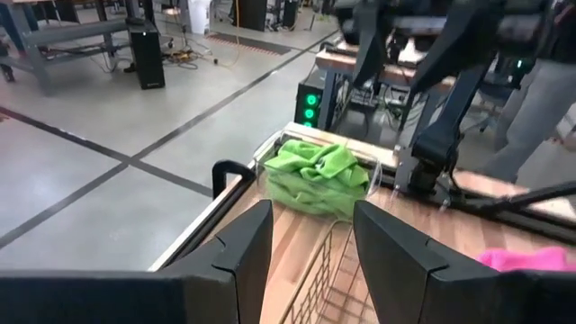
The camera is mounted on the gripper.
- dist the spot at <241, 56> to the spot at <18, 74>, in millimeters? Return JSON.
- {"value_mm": 2518}
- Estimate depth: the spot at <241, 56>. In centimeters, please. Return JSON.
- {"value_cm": 421.2}
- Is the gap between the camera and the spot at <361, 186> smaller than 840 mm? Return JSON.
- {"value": true}
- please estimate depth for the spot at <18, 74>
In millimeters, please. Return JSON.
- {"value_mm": 2973}
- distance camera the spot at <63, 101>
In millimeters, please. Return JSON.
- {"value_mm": 2652}
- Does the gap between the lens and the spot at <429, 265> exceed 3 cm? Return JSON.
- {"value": true}
